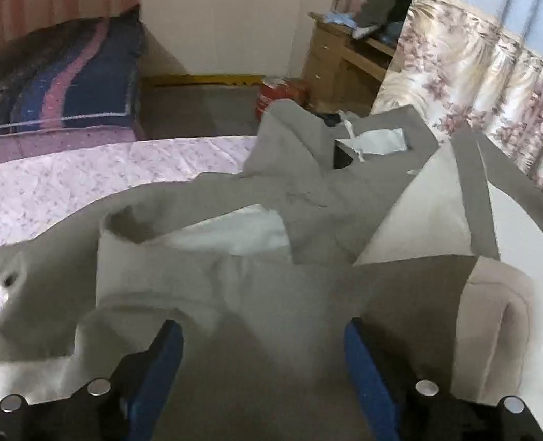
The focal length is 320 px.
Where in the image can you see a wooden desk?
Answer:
column 344, row 55
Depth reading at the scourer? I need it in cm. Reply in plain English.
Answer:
I don't see a scourer.
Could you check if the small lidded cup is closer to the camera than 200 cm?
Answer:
This photo doesn't show any small lidded cup.
